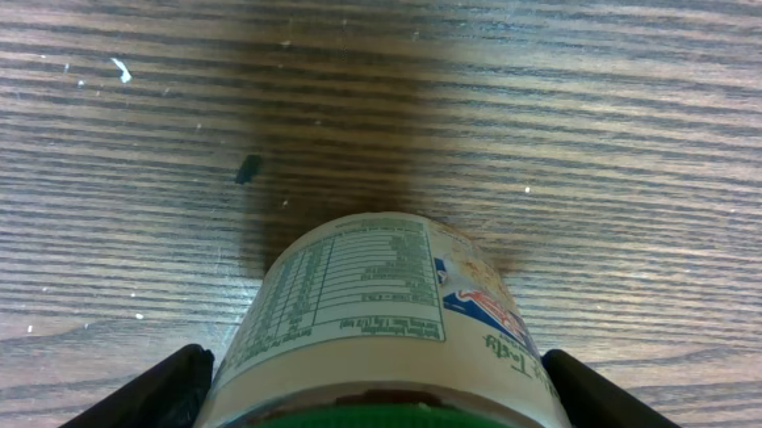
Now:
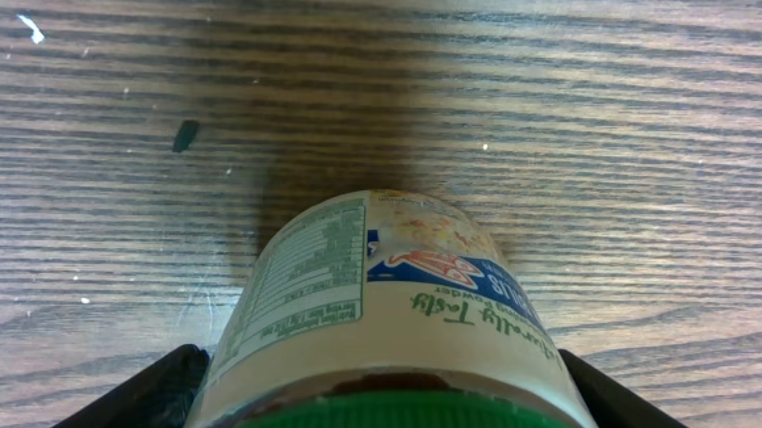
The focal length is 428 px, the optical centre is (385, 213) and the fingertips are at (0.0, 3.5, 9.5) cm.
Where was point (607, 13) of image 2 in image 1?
[649, 72]
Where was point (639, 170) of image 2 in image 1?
[673, 216]
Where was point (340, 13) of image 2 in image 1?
[401, 64]
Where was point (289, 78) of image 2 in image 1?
[349, 120]
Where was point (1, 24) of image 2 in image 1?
[96, 65]
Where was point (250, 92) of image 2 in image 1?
[312, 132]
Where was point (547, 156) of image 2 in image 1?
[585, 201]
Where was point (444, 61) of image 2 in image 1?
[494, 110]
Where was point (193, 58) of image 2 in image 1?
[262, 99]
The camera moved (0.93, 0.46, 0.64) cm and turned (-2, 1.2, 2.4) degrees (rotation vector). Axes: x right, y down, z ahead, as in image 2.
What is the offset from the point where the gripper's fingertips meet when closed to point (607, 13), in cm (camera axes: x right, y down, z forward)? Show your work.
Same point in image 1: (649, 72)
Lens distortion: small
With the camera's turn undone = (649, 72) rotated by (2, -1.2, -2.4) degrees = (634, 46)
Disparity in y = 46 - 13 = 33 px
Pixels from centre = 46 - 213 = -167 px
Depth = (focal length * move down - pixels from centre * move ahead) / disparity = (428 * 0.46 - (-167) * 0.64) / 33 = (196.88 - (-106.88)) / 33 = 303.76 / 33 = 9.2 cm
Right of the camera = (x - centre x) * depth / focal length = (607 - 385) * 9.2 / 428 = 4.8 cm
Down from the camera = (y - centre y) * depth / focal length = (13 - 213) * 9.2 / 428 = -4.3 cm
From the fingertips = (right, down, depth) - fingertips = (4.8, -4.3, 9.2) - (0.0, 3.5, 9.5) = (4.8, -7.8, -0.3) cm
Between the fingers? no
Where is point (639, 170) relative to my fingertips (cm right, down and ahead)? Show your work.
Same point in image 1: (673, 216)
Lens distortion: small
With the camera's turn undone = (673, 216) rotated by (2, -1.2, -2.4) degrees = (660, 189)
Disparity in x = 660 - 639 = 21 px
Pixels from centre = 660 - 385 = 275 px
Depth = (focal length * move right - pixels from centre * move ahead) / disparity = (428 * 0.93 - 275 * 0.64) / 21 = (398.04 - 176) / 21 = 222.04 / 21 = 10.6 cm
Right of the camera = (x - centre x) * depth / focal length = (639 - 385) * 10.6 / 428 = 6.3 cm
Down from the camera = (y - centre y) * depth / focal length = (170 - 213) * 10.6 / 428 = -1.1 cm
From the fingertips = (right, down, depth) - fingertips = (6.3, -1.1, 10.6) - (0.0, 3.5, 9.5) = (6.3, -4.6, 1.1) cm
Between the fingers? no
